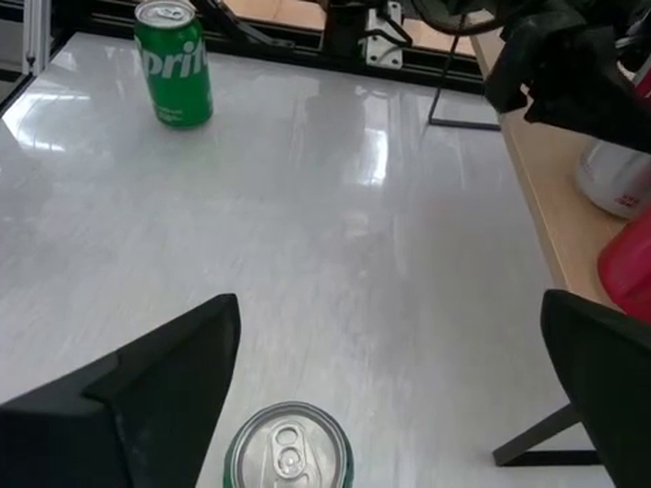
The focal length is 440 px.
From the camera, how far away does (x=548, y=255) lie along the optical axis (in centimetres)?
27.3

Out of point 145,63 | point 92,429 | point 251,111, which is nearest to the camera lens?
point 92,429

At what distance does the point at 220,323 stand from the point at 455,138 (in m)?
0.53

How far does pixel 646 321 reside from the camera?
227 mm

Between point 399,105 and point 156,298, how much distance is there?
15.67 inches

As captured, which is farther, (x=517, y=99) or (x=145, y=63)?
(x=145, y=63)

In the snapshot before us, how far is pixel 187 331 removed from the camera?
8.4 centimetres

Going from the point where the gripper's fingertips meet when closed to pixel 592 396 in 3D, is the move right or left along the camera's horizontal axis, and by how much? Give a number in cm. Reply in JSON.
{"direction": "right", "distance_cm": 3.7}

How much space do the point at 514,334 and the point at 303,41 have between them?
0.50 meters

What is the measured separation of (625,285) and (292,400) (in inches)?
9.72

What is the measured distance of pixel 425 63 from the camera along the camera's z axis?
638 millimetres

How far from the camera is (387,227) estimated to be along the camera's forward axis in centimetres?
46.5

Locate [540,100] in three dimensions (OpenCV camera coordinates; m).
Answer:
(0.126, -0.084, 0.251)

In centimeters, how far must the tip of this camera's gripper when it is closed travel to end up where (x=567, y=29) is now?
21.2

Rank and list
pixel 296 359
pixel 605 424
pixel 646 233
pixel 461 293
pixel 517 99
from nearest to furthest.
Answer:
pixel 605 424, pixel 646 233, pixel 517 99, pixel 296 359, pixel 461 293

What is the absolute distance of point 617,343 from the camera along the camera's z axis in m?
0.08

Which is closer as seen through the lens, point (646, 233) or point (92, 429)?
point (92, 429)

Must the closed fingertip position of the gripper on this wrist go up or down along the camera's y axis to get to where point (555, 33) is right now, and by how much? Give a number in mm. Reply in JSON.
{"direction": "up", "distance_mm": 132}

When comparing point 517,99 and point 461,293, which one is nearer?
point 517,99

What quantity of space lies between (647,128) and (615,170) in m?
0.04

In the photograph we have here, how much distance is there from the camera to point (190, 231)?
44.2 centimetres

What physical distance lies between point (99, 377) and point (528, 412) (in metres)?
0.37

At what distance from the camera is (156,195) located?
46.6 centimetres

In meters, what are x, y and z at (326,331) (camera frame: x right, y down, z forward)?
(0.001, 0.077, 0.388)

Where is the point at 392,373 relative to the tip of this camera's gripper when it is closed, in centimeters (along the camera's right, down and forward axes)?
(4.0, 9.1, 26.1)

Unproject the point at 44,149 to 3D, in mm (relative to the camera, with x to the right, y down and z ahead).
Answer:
(-304, -102, 493)

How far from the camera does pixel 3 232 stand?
1.393ft
